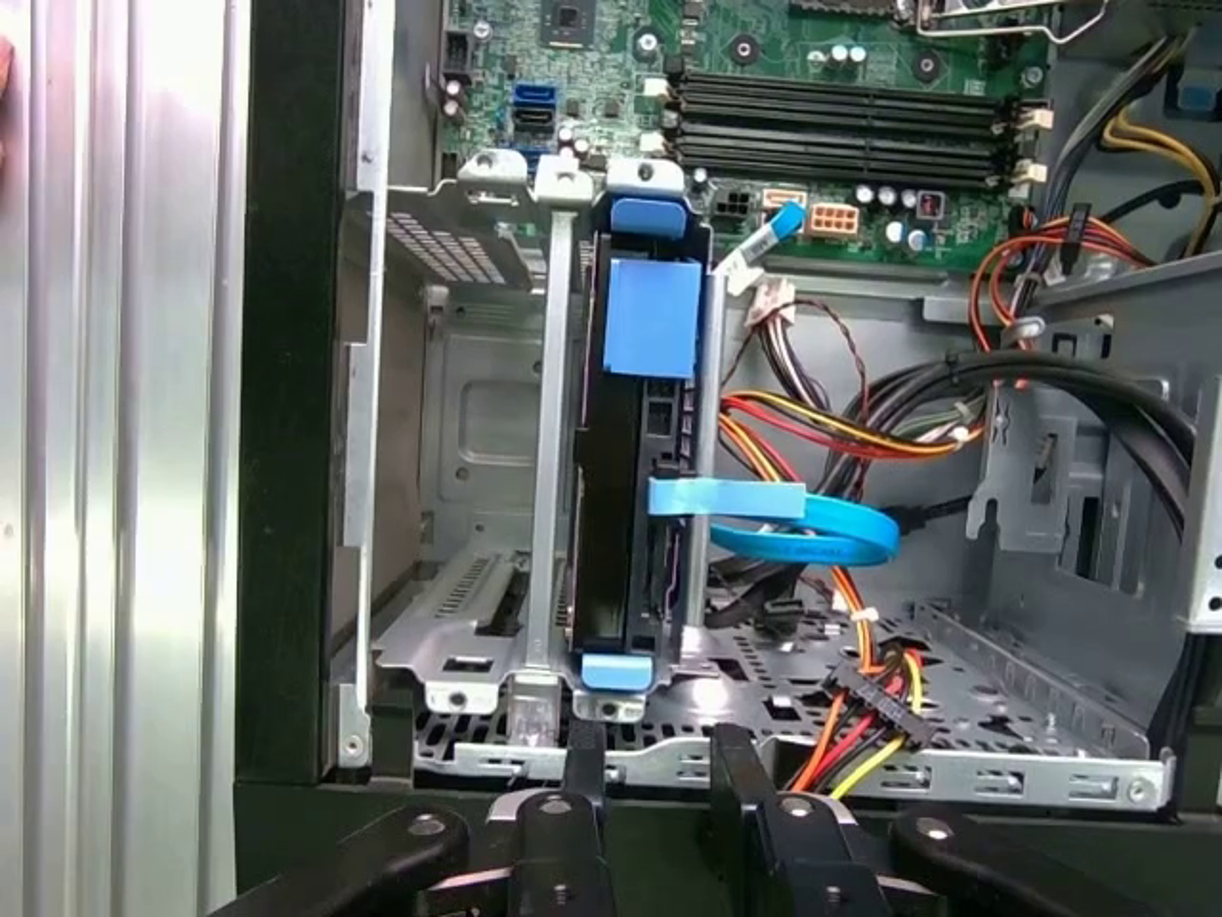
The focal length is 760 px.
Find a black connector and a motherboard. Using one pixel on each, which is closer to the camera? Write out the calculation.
Black connector: pixel (888, 707), depth: about 16.4 cm
Motherboard: pixel (816, 104), depth: about 29.9 cm
Depths: 16.4 < 29.9
Closer: black connector
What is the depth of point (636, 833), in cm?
16.5
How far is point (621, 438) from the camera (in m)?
0.178
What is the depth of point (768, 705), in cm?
21.5
